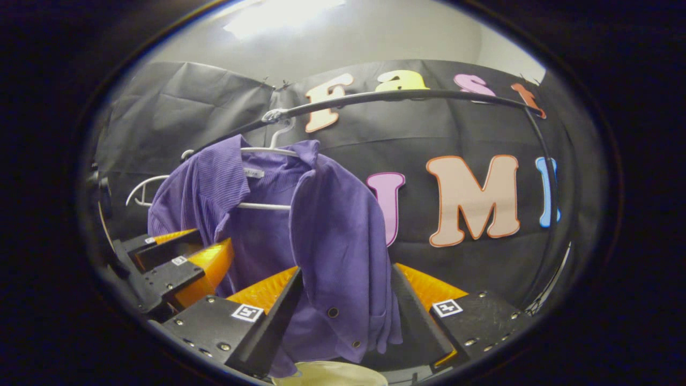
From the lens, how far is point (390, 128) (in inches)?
21.58

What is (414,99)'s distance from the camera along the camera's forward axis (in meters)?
0.53

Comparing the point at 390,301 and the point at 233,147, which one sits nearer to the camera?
the point at 233,147

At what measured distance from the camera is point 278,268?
0.779 ft

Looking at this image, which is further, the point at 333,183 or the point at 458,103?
the point at 458,103

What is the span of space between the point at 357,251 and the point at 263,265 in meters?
0.15

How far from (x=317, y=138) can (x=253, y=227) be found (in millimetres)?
558

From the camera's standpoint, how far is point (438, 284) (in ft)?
0.30

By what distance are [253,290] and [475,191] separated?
571 mm

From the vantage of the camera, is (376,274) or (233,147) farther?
(376,274)

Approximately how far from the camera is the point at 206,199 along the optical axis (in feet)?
0.61

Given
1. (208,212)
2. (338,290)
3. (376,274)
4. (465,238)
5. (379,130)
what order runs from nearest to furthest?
(208,212) → (338,290) → (376,274) → (465,238) → (379,130)

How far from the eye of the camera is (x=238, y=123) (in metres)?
0.64

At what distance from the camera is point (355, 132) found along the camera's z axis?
60.5 centimetres

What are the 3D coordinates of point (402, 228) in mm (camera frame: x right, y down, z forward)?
(186, 109, 507)

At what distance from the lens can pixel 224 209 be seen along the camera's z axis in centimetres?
18.7

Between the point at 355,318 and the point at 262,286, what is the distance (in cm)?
22.1

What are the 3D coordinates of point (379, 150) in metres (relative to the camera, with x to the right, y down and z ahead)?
(0.123, -0.180, 0.554)

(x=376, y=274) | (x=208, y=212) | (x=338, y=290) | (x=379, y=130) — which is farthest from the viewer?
(x=379, y=130)

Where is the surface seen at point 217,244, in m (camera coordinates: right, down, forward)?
(-0.162, 0.069, 0.168)

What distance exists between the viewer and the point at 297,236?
19.9 cm

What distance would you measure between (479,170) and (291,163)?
1.759 feet

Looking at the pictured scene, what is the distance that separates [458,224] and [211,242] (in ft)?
1.95
